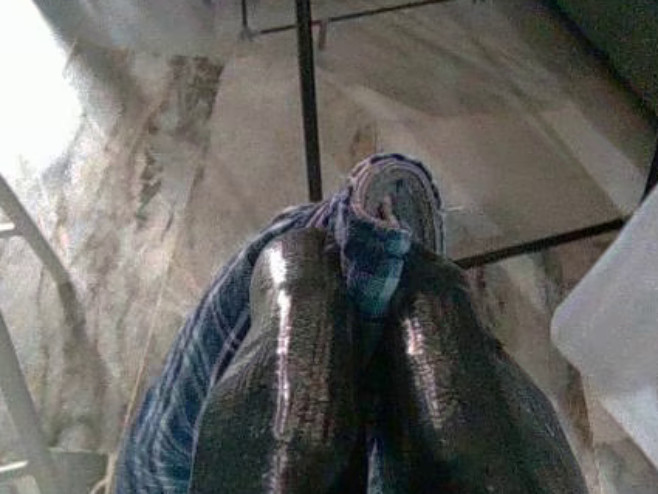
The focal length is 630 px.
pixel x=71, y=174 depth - 943 mm
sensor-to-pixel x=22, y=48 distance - 1084 mm
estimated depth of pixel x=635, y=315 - 679 mm
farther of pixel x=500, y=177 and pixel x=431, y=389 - pixel x=500, y=177
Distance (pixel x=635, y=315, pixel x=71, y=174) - 781 mm
